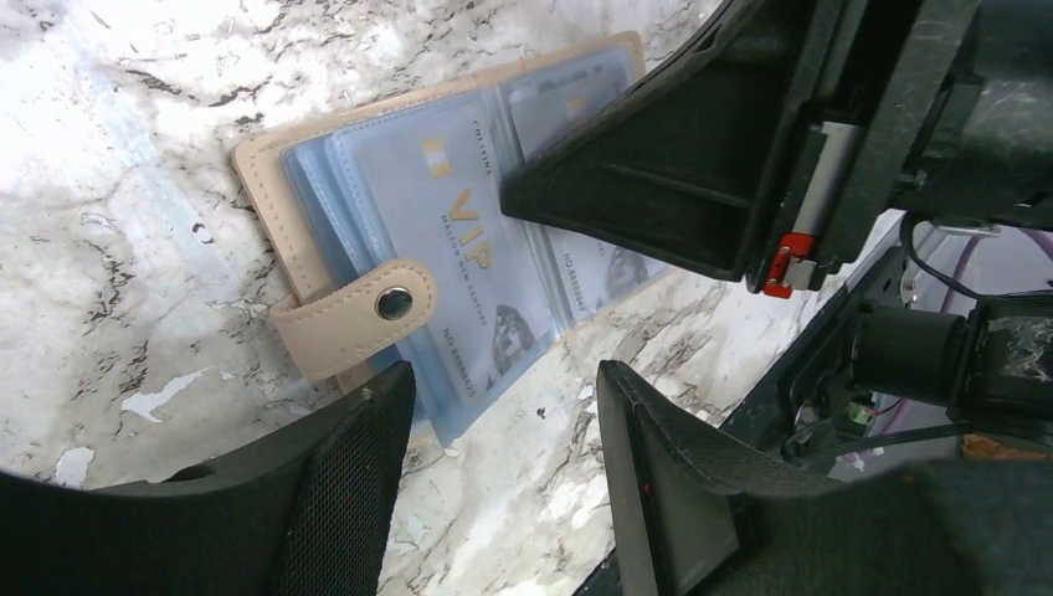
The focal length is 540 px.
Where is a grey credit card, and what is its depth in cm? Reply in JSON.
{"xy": [429, 164], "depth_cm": 16.5}
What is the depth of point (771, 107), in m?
0.141
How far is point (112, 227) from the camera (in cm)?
12.5
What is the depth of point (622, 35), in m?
0.215
